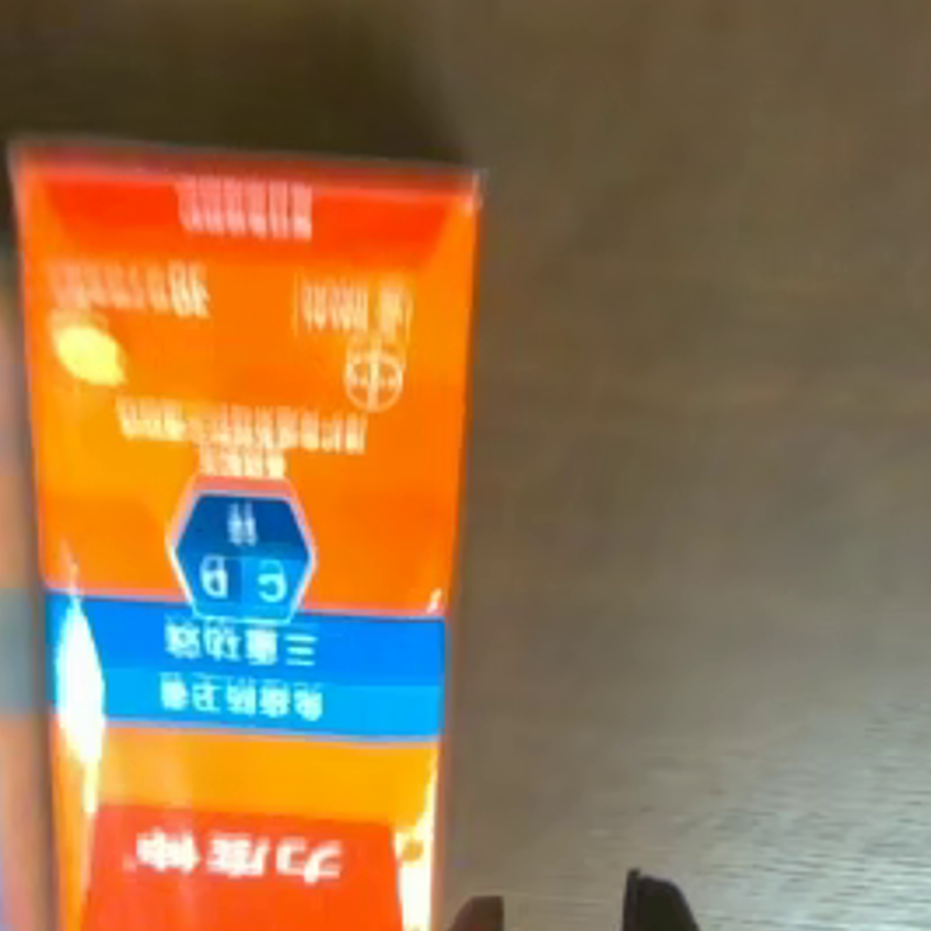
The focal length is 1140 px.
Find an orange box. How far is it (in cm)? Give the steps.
Pixel: (243, 281)
Endpoints: (42, 568), (451, 594)
Size in pixels = √((451 − 42)² + (594 − 568)²) = 410 px
True size ≈ 6.6 cm
Distance from the camera = focal length × true size ÷ size in pixels = 1140 × 6.6 ÷ 410 = 18.4 cm
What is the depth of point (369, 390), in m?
0.175
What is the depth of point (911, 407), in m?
0.213
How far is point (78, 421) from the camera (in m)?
0.177
